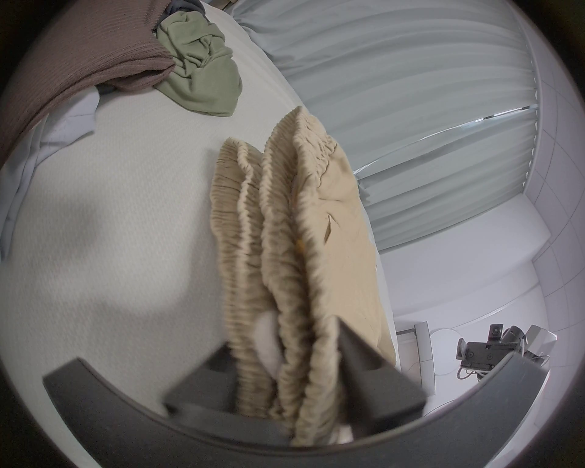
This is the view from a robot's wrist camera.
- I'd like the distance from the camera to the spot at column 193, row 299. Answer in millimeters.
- 61 millimeters, roughly.
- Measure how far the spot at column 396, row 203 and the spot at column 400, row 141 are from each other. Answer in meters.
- Just about 0.661 meters.
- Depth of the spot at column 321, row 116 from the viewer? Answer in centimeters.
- Estimated at 89.3 centimeters.
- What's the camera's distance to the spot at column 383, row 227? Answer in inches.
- About 65.0 inches from the camera.
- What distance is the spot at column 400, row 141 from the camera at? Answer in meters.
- Roughly 0.925 meters from the viewpoint.
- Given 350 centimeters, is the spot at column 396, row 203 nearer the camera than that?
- yes
